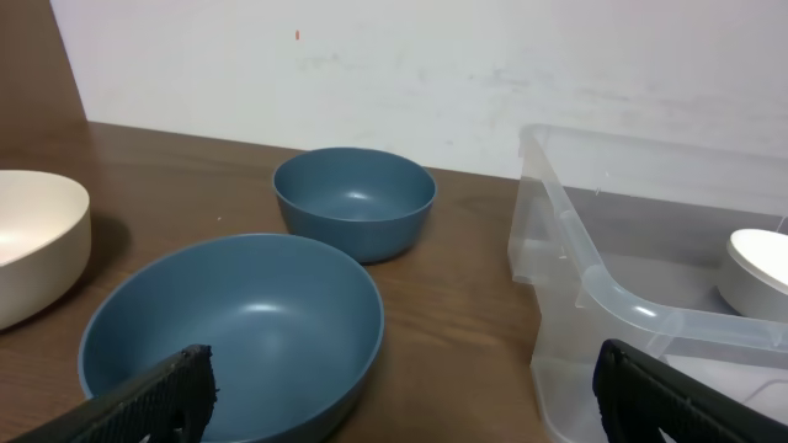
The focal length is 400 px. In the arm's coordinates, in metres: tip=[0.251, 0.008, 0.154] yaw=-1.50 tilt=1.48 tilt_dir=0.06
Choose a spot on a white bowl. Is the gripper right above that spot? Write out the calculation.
White bowl: at (44, 201)
Spot straight below the gripper: below the picture
Offset right in the picture: about -0.298 m
Offset up in the picture: about 0.241 m
Picture right, in the arm's axes = (cos(yaw), sin(yaw)) = (cos(-1.50), sin(-1.50)) = (0.071, -0.997)
Picture up, in the arm's axes = (-sin(yaw), cos(yaw)) = (0.997, 0.071)
Move = offset right * picture right + offset up * picture up = -0.298 * (0.071, -0.997) + 0.241 * (0.997, 0.071) = (0.219, 0.314) m
New position = tip + move = (0.251, 0.008) + (0.219, 0.314) = (0.470, 0.322) m
Length of the move = sqrt(0.219^2 + 0.314^2) = 0.383 m
Lined up (within 0.02 m)? 0.383 >= 0.02, so no
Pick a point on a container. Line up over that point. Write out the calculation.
Container: at (635, 203)
Spot straight below the gripper: below the picture
Offset right in the picture: about 0.260 m
Offset up in the picture: about 0.302 m
Picture right, in the arm's axes = (cos(yaw), sin(yaw)) = (cos(-1.50), sin(-1.50)) = (0.071, -0.997)
Picture up, in the arm's axes = (-sin(yaw), cos(yaw)) = (0.997, 0.071)
Move = offset right * picture right + offset up * picture up = 0.260 * (0.071, -0.997) + 0.302 * (0.997, 0.071) = (0.320, -0.238) m
New position = tip + move = (0.251, 0.008) + (0.320, -0.238) = (0.571, -0.230) m
Length of the move = sqrt(0.320^2 + (-0.238)^2) = 0.399 m
Lined up already (within 0.02 m)? 0.399 >= 0.02, so no
